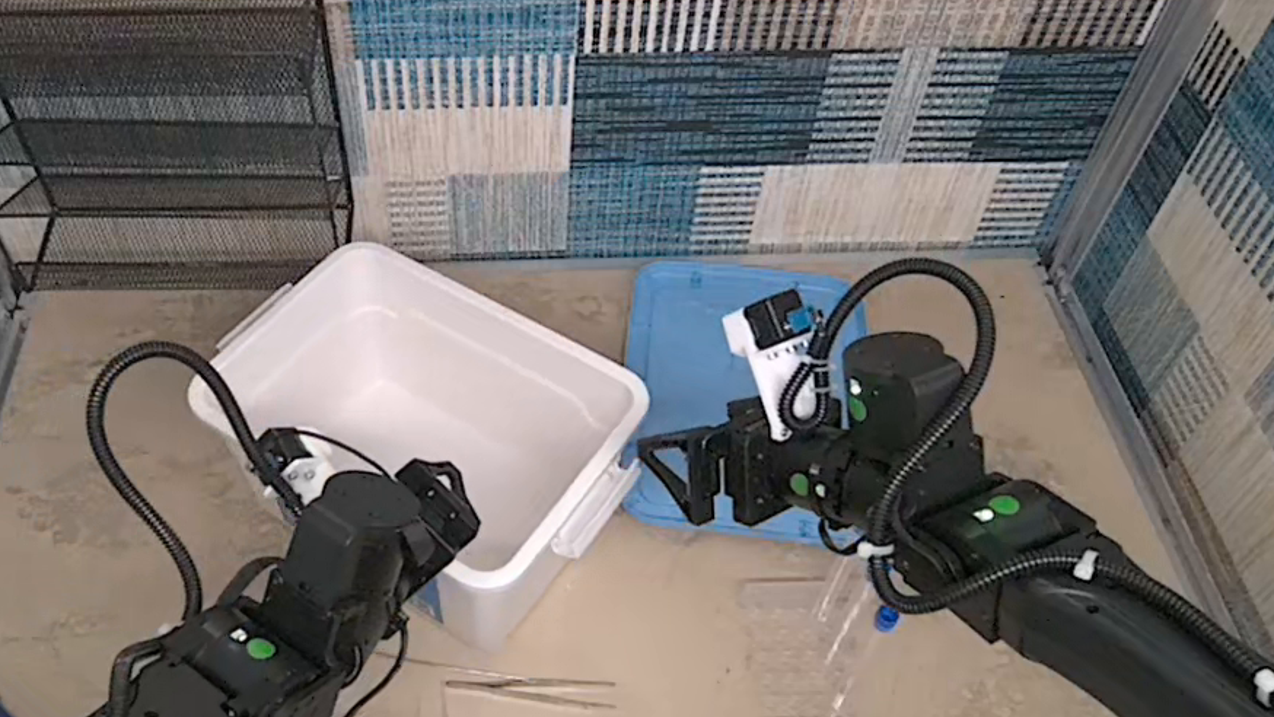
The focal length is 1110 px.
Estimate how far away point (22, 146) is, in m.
1.11
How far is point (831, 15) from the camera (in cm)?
106.3
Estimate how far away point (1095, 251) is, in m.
1.24
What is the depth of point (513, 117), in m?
1.14
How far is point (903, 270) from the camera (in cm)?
68.3
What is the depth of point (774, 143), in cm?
117.4
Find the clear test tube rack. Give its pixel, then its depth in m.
(812, 687), 0.909 m
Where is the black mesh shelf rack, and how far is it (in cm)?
(77, 98), 110.6 cm
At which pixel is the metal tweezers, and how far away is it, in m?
(540, 688), 0.918 m
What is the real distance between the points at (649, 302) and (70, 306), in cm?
63.1
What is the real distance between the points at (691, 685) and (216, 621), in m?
0.47
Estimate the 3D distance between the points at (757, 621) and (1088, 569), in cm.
42.1
